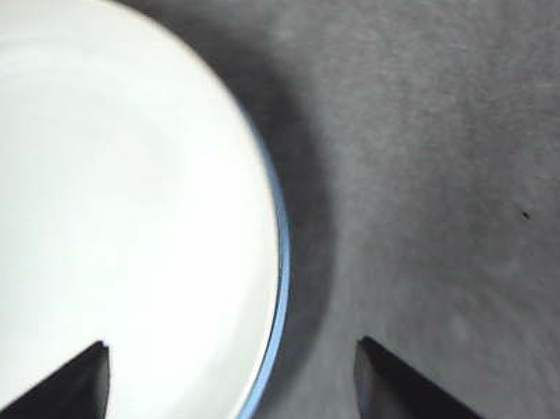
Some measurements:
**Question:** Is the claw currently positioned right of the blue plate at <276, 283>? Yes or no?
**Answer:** no

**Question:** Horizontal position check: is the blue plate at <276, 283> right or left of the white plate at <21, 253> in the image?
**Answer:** right

